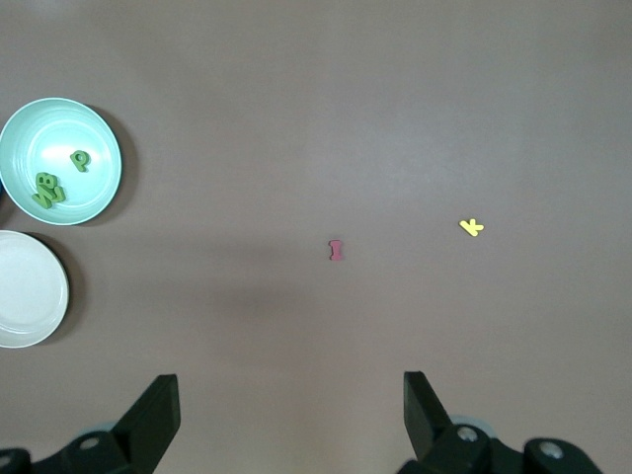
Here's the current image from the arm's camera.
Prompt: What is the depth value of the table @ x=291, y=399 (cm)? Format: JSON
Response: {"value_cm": 65.8}

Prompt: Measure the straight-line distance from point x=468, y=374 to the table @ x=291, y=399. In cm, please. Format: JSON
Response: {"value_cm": 30.4}

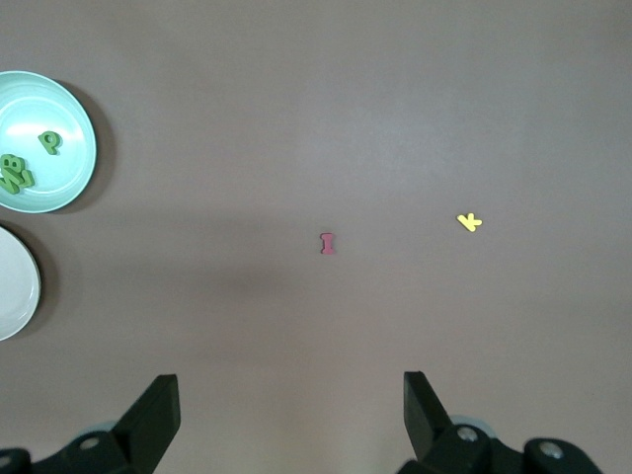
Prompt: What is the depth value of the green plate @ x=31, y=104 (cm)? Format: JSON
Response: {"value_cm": 55.4}

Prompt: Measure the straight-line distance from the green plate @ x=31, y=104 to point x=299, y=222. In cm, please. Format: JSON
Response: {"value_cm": 43.0}

